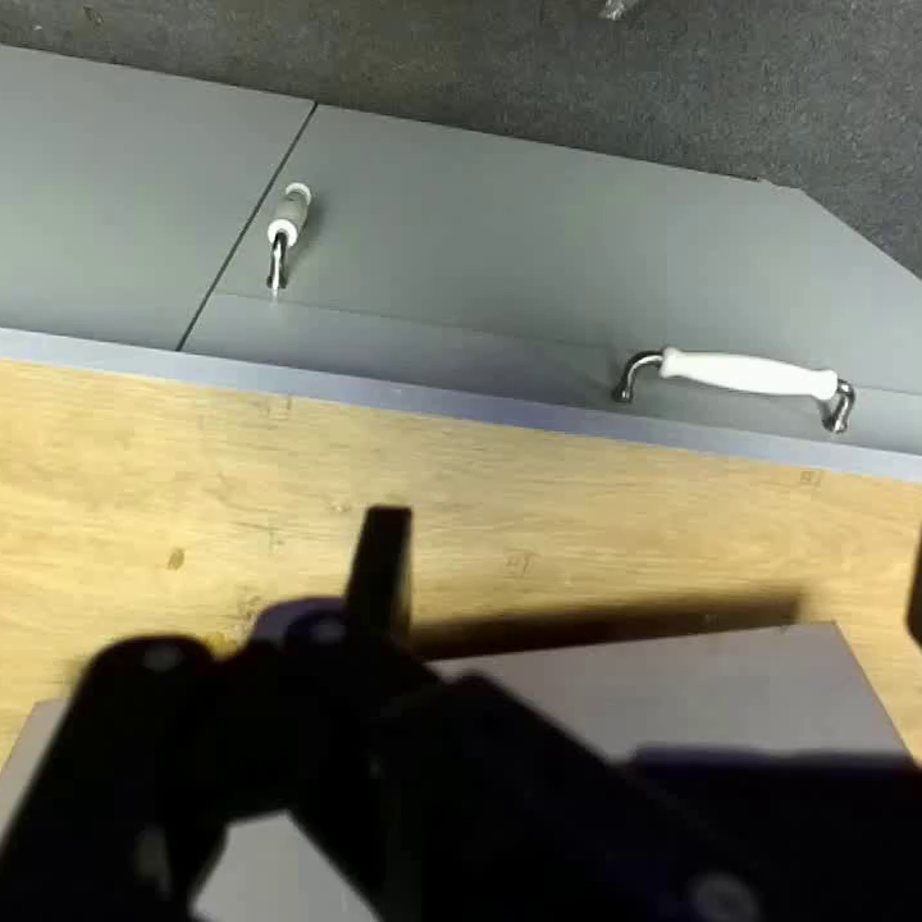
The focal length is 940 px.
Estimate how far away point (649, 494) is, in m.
0.48
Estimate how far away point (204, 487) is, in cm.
46.5
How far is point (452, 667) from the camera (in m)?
0.48
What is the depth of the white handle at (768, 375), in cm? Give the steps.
Physical size ~ 11.0 cm
Endpoints: (661, 362), (837, 385)
Size in pixels = sqrt((837 - 661)**2 + (385 - 362)**2) = 177 px
Depth = focal length * physical size / size in pixels = 940 * 11.0 / 177 = 58.4 cm
